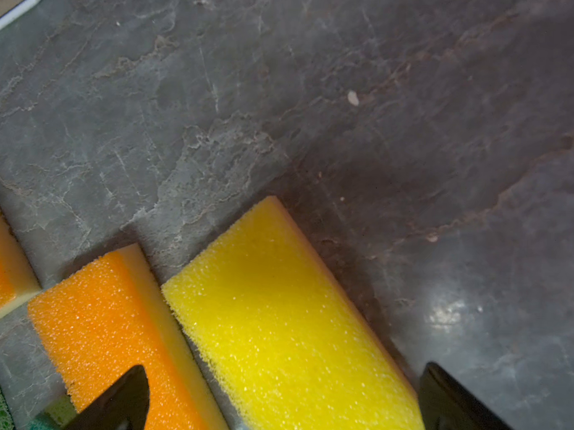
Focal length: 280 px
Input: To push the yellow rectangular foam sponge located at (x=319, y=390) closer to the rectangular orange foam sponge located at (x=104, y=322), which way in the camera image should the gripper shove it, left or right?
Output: left
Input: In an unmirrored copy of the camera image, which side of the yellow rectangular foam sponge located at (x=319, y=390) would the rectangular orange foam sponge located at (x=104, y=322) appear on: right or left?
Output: left
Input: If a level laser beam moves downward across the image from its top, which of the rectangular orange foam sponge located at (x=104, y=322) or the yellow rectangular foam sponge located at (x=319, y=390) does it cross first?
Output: the rectangular orange foam sponge
